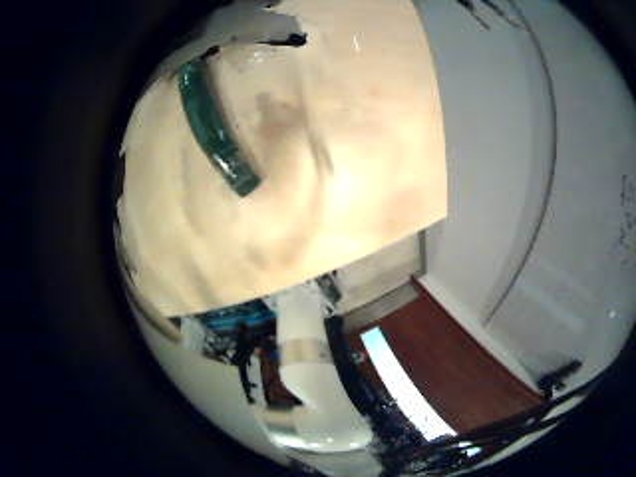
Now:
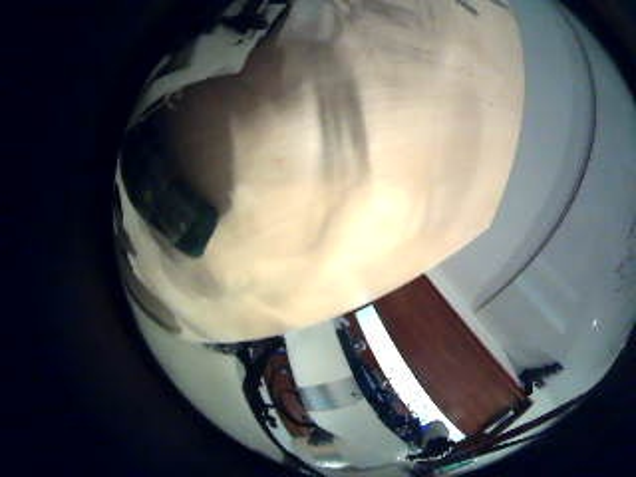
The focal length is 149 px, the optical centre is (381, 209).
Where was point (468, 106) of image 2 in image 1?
[373, 127]
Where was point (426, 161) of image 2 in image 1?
[352, 158]
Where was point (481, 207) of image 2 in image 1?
[420, 191]
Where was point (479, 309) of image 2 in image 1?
[487, 322]
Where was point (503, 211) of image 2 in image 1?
[490, 216]
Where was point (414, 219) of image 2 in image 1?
[354, 190]
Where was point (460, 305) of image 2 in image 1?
[466, 320]
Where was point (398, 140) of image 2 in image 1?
[334, 149]
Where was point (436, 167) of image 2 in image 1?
[359, 160]
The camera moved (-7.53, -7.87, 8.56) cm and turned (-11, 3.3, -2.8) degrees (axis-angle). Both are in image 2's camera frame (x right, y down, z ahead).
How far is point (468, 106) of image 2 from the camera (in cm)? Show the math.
In image 1: (373, 127)
Lens distortion: too large to triangulate
Depth by eye ≈ 8.2 cm
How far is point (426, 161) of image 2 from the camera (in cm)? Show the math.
In image 1: (352, 158)
Lens distortion: small
Without the rotation = (352, 158) rotated by (11, -3.3, 2.8) degrees = (343, 121)
Parallax in x = 343 − 426 = -83 px
Pixels from centre = 343 − 381 = -38 px
Depth = (focal length × move right − pixels from centre × move ahead) ÷ parallax = (149 × (-7.53) − (-38) × 8.56) ÷ (-83) = (-1121.97 − (-325.28)) ÷ (-83) = -796.69 ÷ (-83) = 9.6 cm
